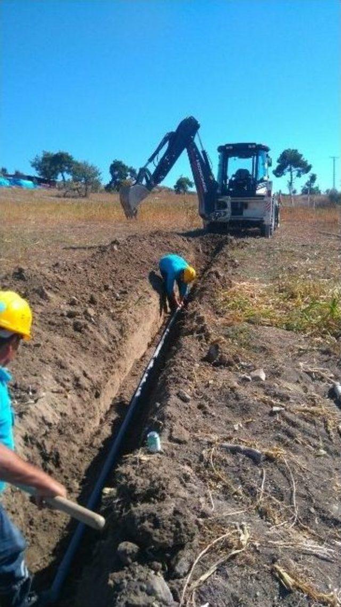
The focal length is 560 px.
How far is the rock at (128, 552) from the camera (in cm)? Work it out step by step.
Edge pixels: (127, 541), (127, 565)
Actual size: about 14.9 cm
Size in the image = 565 - 541 = 24 px
Depth = focal length * actual size / size in the image = 560 * 14.9 / 24 = 347.7 cm
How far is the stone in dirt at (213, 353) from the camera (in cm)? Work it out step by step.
Edge pixels: (217, 343), (208, 362)
Actual size: about 26.5 cm
Size in the image = sqrt((217 - 208)^2 + (362 - 343)^2) = 21 px
Depth = focal length * actual size / size in the image = 560 * 26.5 / 21 = 706.7 cm
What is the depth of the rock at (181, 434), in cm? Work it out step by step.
Edge pixels: (179, 423), (179, 444)
Actual size: about 18.0 cm
Size in the image = 444 - 423 = 21 px
Depth = focal length * actual size / size in the image = 560 * 18.0 / 21 = 480.0 cm
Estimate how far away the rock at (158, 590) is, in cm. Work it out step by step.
Edge pixels: (148, 580), (173, 601)
Actual size: about 18.8 cm
Size in the image = sqrt((173 - 148)^2 + (601 - 580)^2) = 33 px
Depth = focal length * actual size / size in the image = 560 * 18.8 / 33 = 319.0 cm
